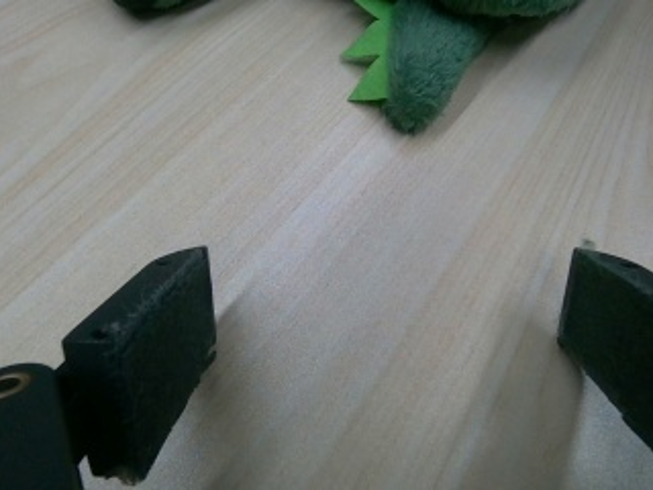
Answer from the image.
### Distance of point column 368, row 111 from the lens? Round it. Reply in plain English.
Point column 368, row 111 has a depth from the camera of 0.14m.

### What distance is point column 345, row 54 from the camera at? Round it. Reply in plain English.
Measured from the camera, point column 345, row 54 is 0.14m away.

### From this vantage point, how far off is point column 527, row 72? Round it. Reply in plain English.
From where the picture was taken, point column 527, row 72 is about 0.14m away.

